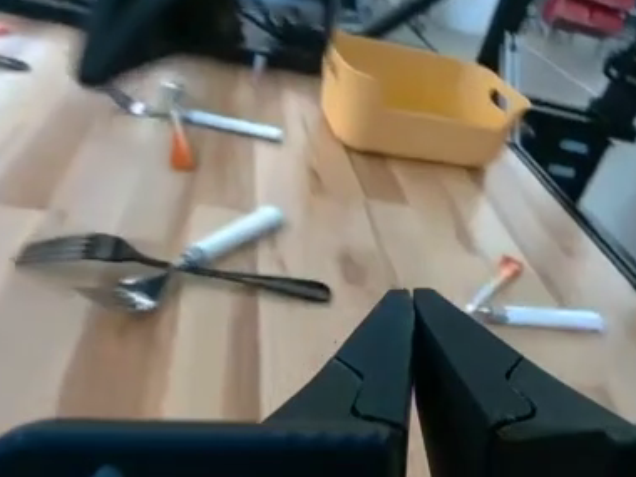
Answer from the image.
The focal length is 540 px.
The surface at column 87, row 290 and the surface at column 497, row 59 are 0.608 meters apart.
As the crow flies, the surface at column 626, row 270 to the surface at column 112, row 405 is 0.423 meters.
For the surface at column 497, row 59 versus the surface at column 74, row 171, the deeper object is the surface at column 497, row 59.
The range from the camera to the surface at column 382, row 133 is 0.519 meters.
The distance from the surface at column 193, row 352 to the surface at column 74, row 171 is 0.189 meters.
